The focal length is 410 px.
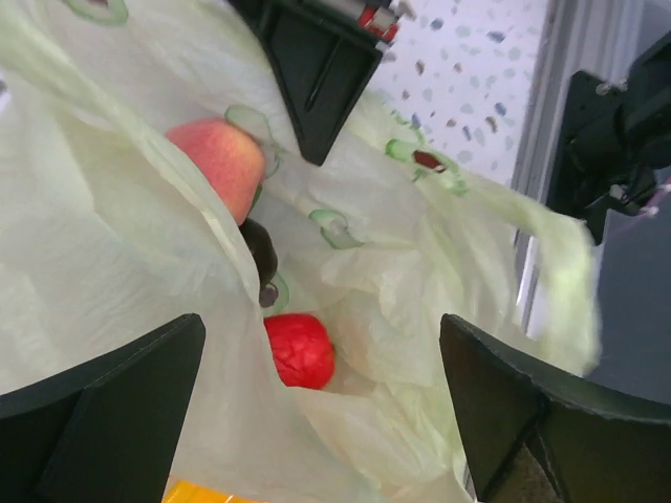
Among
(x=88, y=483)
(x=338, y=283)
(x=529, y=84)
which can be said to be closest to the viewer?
(x=88, y=483)

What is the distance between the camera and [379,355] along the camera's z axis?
0.253m

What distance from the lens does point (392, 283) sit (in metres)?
0.249

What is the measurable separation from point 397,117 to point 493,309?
5.26 inches

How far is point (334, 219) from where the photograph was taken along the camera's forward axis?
0.293 metres

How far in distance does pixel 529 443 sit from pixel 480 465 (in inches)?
1.29

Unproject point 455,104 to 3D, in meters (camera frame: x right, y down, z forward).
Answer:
(0.119, -0.158, 0.428)

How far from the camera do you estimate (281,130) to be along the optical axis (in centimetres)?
25.1

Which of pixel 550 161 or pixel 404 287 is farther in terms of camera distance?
pixel 550 161

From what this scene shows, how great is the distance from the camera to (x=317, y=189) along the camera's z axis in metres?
0.289

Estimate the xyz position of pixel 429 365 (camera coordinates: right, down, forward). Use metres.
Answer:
(0.052, 0.066, 0.243)

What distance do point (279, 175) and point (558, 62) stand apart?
0.386 metres

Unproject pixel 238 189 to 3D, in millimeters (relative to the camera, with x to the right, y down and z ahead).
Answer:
(-66, -42, 259)

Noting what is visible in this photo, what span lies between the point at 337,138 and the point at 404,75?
0.681 ft

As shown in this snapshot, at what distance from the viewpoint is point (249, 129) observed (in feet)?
0.848

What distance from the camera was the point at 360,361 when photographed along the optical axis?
0.265 m

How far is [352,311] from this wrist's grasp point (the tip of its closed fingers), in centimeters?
12.1

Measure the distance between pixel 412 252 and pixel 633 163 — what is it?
27.7cm

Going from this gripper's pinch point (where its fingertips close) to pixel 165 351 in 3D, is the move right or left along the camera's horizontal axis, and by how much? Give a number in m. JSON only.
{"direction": "left", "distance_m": 0.042}

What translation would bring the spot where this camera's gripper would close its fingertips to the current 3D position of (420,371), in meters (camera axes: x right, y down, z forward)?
(0.055, 0.045, 0.095)

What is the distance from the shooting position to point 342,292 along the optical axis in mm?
276

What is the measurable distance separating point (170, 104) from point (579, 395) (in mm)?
264

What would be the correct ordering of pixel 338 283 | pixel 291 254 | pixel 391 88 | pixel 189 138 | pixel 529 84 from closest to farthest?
pixel 189 138
pixel 338 283
pixel 291 254
pixel 391 88
pixel 529 84

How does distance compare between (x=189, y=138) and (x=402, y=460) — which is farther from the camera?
(x=189, y=138)

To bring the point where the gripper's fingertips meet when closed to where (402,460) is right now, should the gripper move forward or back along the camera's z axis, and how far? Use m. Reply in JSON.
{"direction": "forward", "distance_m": 0.077}

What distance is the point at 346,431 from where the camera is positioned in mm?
226
